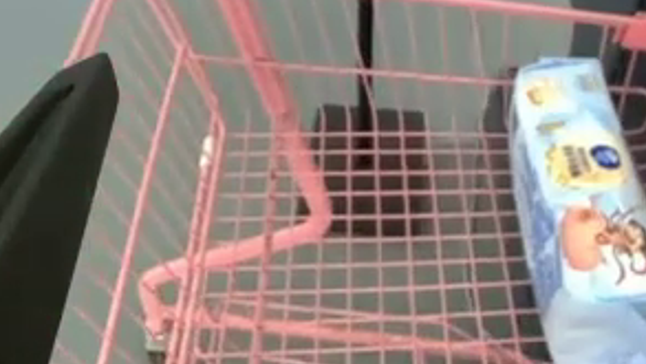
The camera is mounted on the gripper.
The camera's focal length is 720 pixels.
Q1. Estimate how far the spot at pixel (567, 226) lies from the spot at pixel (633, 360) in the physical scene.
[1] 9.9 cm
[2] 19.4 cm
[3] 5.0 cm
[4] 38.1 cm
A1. [1] 9.9 cm

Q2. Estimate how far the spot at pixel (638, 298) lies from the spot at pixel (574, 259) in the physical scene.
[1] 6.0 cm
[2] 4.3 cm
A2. [2] 4.3 cm

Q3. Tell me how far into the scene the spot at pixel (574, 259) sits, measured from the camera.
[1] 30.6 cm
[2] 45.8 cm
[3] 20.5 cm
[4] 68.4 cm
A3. [2] 45.8 cm

